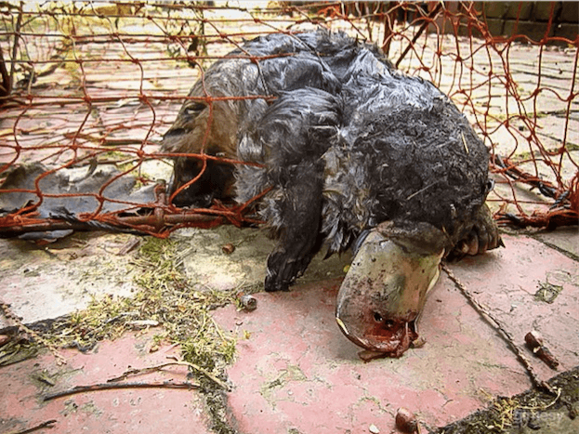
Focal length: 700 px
- range the small twig @ (119,387) to the brown seed pod @ (540,348): 0.18 metres
- the small twig @ (119,387) maximum length: 0.06 metres
